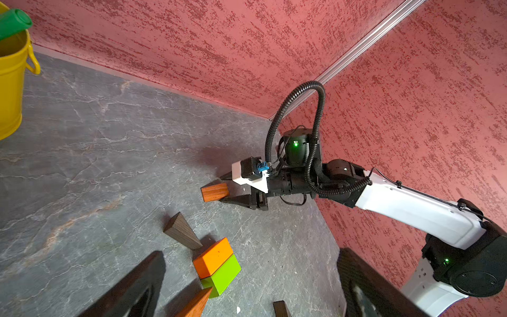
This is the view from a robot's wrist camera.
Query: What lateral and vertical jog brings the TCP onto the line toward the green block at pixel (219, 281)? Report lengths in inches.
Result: left: 2.0 inches; down: 7.9 inches
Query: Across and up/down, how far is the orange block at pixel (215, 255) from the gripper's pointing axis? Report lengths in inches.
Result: left: 2.4 inches; down: 7.2 inches
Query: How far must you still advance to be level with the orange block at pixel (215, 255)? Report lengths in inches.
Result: 5.2 inches
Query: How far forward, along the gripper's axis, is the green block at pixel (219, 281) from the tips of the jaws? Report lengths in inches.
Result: 4.1 inches
